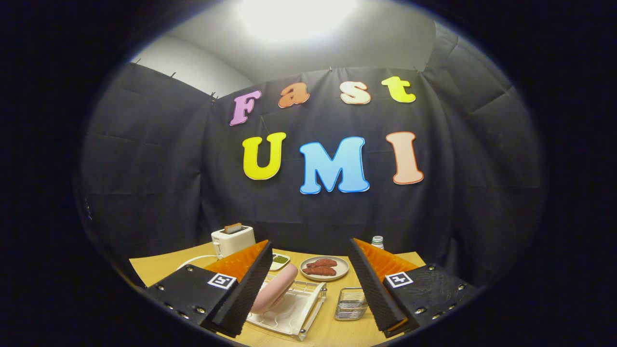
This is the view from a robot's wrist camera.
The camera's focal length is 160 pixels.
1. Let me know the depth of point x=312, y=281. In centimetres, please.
44.2 cm
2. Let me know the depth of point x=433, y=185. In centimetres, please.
64.6 cm
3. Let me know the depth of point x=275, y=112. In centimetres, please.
94.6 cm
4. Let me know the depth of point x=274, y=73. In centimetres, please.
178.0 cm
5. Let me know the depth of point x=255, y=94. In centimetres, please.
101.3 cm
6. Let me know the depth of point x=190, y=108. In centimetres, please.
87.4 cm
